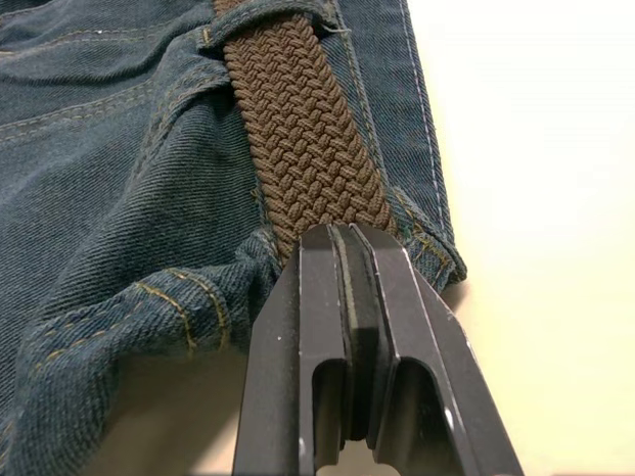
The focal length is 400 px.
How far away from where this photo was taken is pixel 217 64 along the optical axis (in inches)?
5.04

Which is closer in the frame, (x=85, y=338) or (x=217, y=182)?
(x=85, y=338)

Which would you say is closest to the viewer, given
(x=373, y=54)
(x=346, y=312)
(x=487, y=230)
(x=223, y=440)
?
(x=346, y=312)

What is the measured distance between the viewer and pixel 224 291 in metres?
0.082

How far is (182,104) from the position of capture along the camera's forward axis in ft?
0.379

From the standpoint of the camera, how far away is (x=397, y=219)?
10.3 cm

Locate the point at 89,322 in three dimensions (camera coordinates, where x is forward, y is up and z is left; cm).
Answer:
(7.6, -1.6, 4.4)

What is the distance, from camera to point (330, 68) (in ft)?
0.401

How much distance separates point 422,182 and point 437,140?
2.8 centimetres

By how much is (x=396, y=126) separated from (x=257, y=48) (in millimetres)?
51

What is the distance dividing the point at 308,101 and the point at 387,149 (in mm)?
30

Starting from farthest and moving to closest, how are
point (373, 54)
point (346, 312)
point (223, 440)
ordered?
point (373, 54)
point (223, 440)
point (346, 312)

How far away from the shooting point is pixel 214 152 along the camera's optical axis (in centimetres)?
11.3

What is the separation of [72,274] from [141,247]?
15mm

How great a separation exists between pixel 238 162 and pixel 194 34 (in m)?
0.055

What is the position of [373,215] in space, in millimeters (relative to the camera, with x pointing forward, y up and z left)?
(100, 6, -14)

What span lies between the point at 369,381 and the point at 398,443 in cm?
1.1

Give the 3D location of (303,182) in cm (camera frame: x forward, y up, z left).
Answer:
(10.5, 1.5, 0.4)

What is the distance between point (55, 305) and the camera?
8.0 cm

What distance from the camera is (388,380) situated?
2.33 inches

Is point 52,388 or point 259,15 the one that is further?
point 259,15

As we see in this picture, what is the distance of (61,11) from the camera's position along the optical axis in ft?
0.639

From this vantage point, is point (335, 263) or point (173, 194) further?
point (173, 194)
